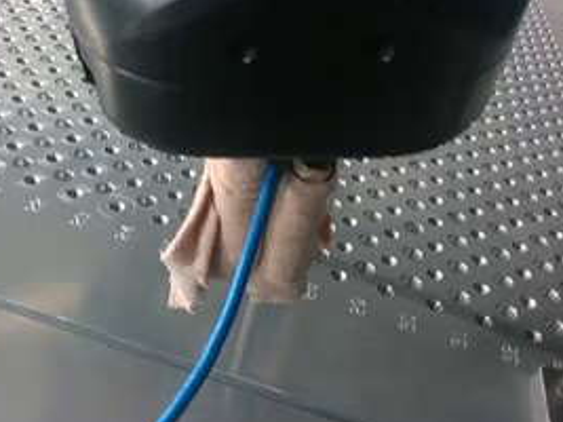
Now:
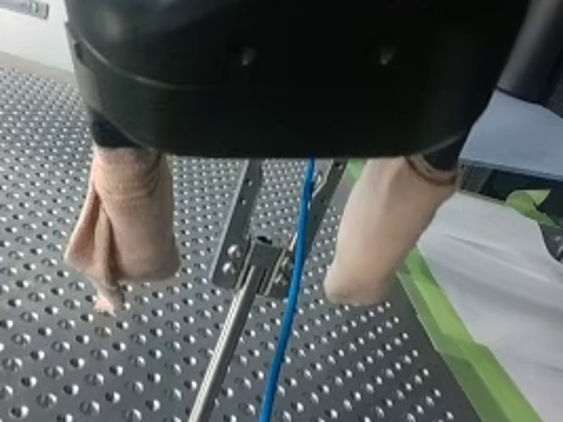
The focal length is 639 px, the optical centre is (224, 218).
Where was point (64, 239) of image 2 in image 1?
hidden
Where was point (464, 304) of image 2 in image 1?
out of view
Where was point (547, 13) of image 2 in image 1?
out of view
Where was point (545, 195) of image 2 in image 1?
out of view
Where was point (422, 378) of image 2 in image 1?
out of view
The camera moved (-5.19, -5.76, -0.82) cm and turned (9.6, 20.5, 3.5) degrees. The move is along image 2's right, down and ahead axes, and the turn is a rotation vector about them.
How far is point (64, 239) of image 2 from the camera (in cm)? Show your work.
Same point in image 1: hidden, so can't triangulate
Depth by eye ~ 43.4 cm
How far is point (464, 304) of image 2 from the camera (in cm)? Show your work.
Same point in image 1: out of view, so can't triangulate
Depth by eye ~ 54.8 cm
